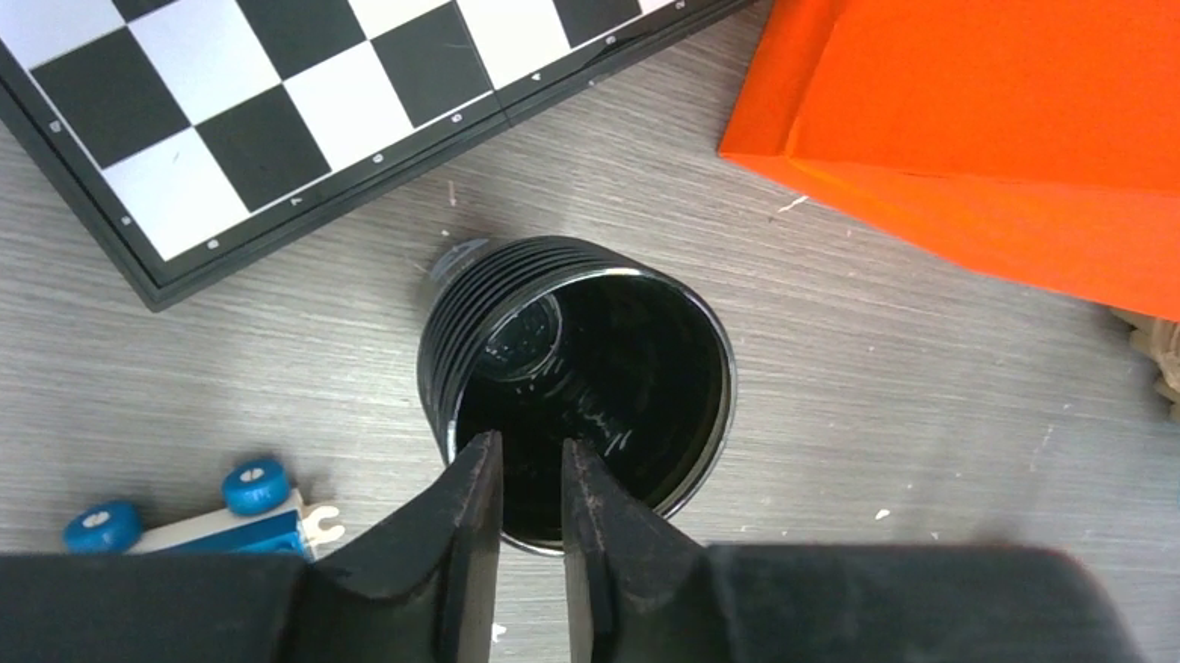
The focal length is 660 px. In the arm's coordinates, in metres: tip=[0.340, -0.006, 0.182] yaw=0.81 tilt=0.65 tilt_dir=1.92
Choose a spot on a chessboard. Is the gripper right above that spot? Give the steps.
Chessboard: pixel (216, 120)
Spot straight below the gripper: (415, 304)
Offset right in the image ≈ -0.071 m
Offset up in the image ≈ 0.077 m
Image right, in the arm's axes = (cos(yaw), sin(yaw)) = (cos(0.81), sin(0.81)) = (0.689, 0.724)
Image up, in the arm's axes = (-sin(yaw), cos(yaw)) = (-0.724, 0.689)
Move = offset right × image right + offset up × image up = -0.071 × (0.689, 0.724) + 0.077 × (-0.724, 0.689) = (-0.105, 0.002) m
New position = tip + move = (0.340, -0.006) + (-0.105, 0.002) = (0.235, -0.004) m
Distance to move = √((-0.105)² + 0.002²) = 0.105 m
Lined up (within 0.02 m)? 0.105 ≥ 0.02, so no
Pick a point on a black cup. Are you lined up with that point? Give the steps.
Black cup: pixel (573, 346)
Spot straight below the gripper: (415, 304)
Offset right in the image ≈ 0.057 m
Offset up in the image ≈ -0.011 m
Image right, in the arm's axes = (cos(yaw), sin(yaw)) = (cos(0.81), sin(0.81)) = (0.689, 0.724)
Image up, in the arm's axes = (-sin(yaw), cos(yaw)) = (-0.724, 0.689)
Move = offset right × image right + offset up × image up = 0.057 × (0.689, 0.724) + (-0.011) × (-0.724, 0.689) = (0.047, 0.034) m
New position = tip + move = (0.340, -0.006) + (0.047, 0.034) = (0.387, 0.028) m
Distance to move = √(0.047² + 0.034²) = 0.058 m
Lined up (within 0.02 m)? 0.058 ≥ 0.02, so no
